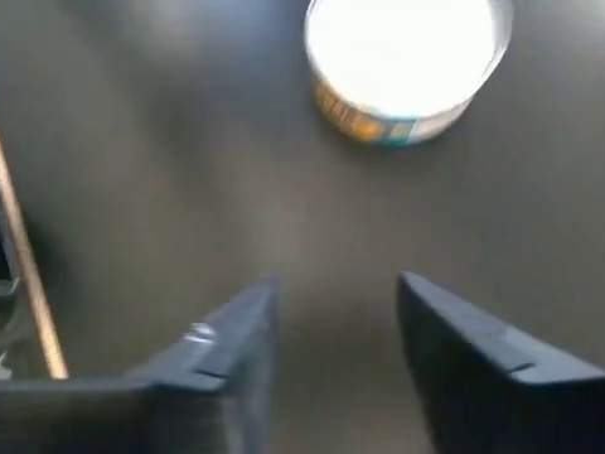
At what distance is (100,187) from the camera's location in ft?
0.668

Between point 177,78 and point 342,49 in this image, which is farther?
point 177,78

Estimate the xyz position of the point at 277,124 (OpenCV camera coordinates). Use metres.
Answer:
(-0.012, -0.051, 0.203)

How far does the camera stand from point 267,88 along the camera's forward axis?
0.682 feet

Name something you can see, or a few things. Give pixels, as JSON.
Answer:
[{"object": "can", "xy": [402, 62]}]

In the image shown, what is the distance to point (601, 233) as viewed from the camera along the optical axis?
179 mm

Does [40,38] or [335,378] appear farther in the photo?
[40,38]

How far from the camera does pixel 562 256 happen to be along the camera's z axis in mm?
179

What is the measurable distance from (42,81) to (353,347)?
0.213 metres

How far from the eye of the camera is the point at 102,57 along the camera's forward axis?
220 mm

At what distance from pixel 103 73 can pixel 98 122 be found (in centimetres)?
2.9

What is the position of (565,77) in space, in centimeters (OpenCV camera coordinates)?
(12.9, -7.3, 19.6)

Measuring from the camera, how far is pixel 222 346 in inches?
2.62

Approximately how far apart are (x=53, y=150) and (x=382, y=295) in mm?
180

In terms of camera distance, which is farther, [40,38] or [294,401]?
[40,38]

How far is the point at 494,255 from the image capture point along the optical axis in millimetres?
181

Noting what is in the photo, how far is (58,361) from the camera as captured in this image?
0.186 m

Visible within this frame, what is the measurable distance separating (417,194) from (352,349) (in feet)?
0.252
